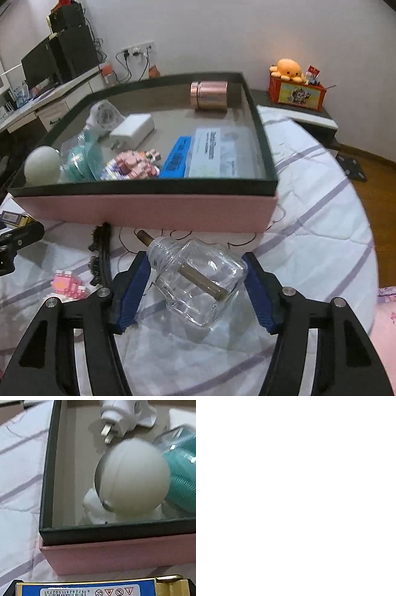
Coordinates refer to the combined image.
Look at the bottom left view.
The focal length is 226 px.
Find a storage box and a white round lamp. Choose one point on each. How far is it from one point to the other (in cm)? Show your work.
Storage box: at (179, 549), depth ≈ 12.8 cm
White round lamp: at (131, 479), depth ≈ 11.1 cm
Offset across the image ≈ 4.9 cm
Depth offset = 12.8 - 11.1 = 1.7 cm
Distance = sqrt(offset across the image^2 + depth offset^2) = sqrt(4.9^2 + 1.7^2) = 5.2 cm
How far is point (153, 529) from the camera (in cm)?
10.9
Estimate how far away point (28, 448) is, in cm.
22.0
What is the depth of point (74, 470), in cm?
19.6
